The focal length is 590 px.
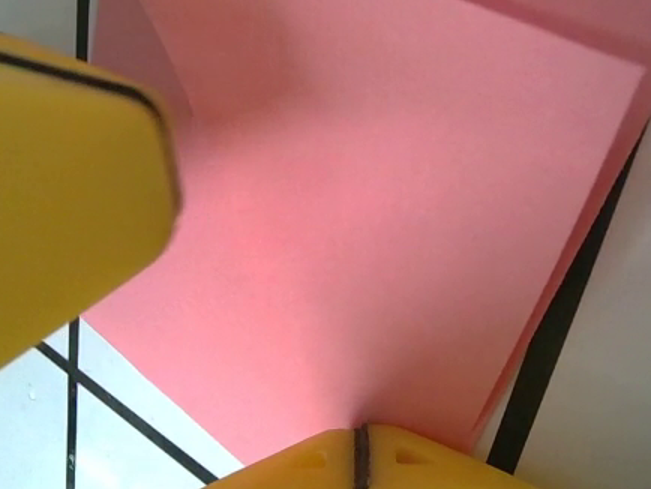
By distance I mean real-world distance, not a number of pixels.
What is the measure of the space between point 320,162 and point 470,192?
24mm

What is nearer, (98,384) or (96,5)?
(96,5)

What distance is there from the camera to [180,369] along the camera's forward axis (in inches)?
4.72

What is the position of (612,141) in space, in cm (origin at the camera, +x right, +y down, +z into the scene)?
(3.2, -1.1, 6.4)

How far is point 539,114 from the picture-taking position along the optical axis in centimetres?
6.9

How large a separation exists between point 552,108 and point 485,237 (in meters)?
0.018

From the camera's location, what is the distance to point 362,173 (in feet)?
0.278

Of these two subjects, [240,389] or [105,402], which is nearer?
[240,389]

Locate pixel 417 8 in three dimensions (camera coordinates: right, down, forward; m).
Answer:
(0.012, -0.030, 0.075)

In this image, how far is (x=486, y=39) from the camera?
7.1cm

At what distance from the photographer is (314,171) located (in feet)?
0.294

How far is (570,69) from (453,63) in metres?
0.014

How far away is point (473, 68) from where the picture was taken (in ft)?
0.236

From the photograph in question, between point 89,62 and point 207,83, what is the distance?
0.108 feet

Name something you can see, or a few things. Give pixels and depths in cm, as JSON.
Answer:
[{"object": "sheet", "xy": [396, 222], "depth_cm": 8.3}]

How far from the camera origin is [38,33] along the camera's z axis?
0.125 metres

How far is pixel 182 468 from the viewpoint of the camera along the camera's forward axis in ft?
0.417

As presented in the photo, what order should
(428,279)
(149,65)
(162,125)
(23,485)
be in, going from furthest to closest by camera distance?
(23,485), (149,65), (428,279), (162,125)
